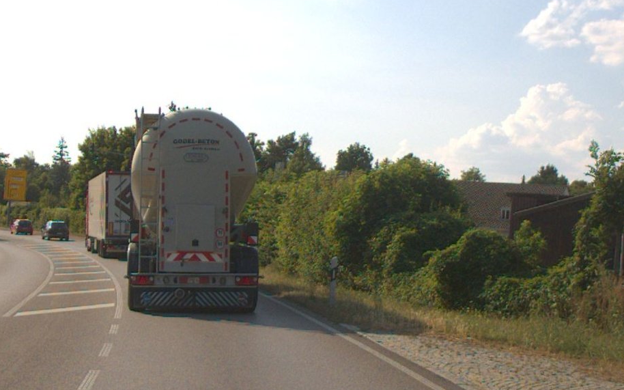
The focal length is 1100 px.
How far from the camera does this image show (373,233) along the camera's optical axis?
29.6 m

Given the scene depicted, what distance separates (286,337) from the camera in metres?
16.5

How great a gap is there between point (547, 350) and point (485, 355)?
165 centimetres

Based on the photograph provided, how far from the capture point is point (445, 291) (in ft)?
79.7

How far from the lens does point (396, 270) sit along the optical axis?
91.4 ft

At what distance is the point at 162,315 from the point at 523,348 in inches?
270

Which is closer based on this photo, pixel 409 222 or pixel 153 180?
pixel 153 180

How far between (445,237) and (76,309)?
431 inches

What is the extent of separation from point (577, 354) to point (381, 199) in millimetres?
14396

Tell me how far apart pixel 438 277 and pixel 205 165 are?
5.96m

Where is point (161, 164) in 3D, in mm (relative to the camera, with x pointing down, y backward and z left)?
(-537, -20806, 2858)

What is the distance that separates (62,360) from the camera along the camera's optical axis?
1291cm

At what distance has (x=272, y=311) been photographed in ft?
71.5

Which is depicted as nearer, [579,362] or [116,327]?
[579,362]

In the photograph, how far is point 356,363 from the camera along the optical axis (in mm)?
13508

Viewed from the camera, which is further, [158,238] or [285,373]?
[158,238]

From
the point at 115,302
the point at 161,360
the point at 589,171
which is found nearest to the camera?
the point at 161,360

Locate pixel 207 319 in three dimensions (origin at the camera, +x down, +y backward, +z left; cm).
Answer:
(211, -1937, 185)

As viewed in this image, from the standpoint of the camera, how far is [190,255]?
20.5m

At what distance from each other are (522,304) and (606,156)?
361 cm

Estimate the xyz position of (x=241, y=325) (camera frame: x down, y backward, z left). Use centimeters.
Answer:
(210, -1856, 120)

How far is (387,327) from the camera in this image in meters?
18.2

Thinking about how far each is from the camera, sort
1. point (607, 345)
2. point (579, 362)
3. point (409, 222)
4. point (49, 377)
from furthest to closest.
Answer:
1. point (409, 222)
2. point (607, 345)
3. point (579, 362)
4. point (49, 377)
